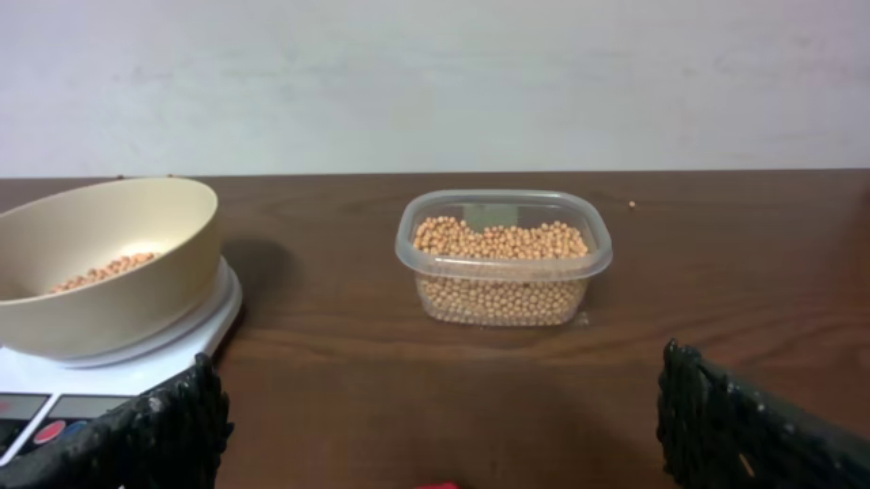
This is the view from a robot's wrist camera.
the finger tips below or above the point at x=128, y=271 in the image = below
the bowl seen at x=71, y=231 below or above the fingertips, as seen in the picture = above
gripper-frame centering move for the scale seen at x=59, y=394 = left 24.1 cm; down 13.6 cm
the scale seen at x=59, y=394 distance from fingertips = 31.1 cm
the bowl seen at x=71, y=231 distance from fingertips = 39.1 cm
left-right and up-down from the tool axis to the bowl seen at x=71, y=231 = left 29.2 cm; down 6.7 cm
